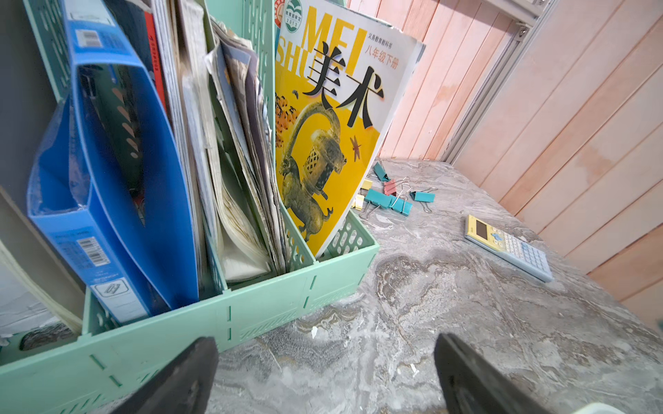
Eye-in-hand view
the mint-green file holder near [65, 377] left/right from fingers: 15.8 cm to the left
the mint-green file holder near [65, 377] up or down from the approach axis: down
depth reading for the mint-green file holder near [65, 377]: 14.0 cm
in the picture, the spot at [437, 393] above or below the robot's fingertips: below
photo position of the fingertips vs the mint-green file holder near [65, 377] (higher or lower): higher
